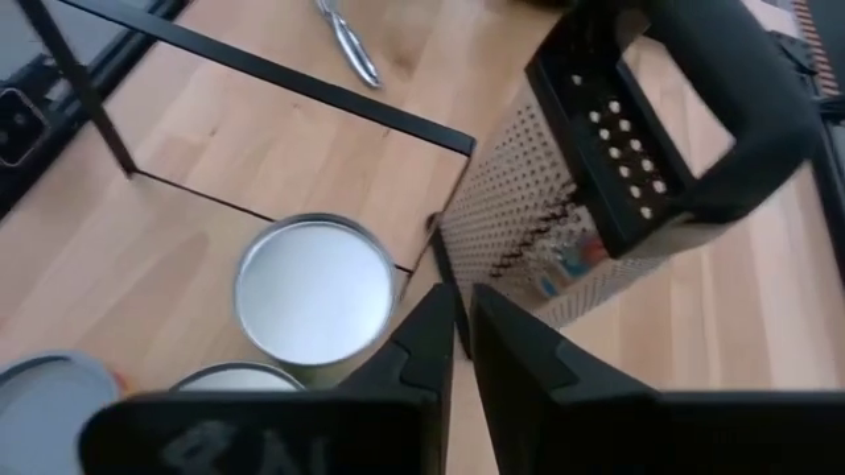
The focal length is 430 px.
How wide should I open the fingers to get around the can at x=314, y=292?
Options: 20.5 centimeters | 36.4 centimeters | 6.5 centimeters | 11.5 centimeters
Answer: 6.5 centimeters
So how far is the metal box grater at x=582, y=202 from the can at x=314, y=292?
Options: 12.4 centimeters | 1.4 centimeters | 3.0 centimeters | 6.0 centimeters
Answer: 12.4 centimeters
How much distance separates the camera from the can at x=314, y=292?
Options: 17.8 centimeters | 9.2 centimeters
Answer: 17.8 centimeters
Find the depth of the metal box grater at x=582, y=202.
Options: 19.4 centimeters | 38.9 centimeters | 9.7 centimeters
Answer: 19.4 centimeters
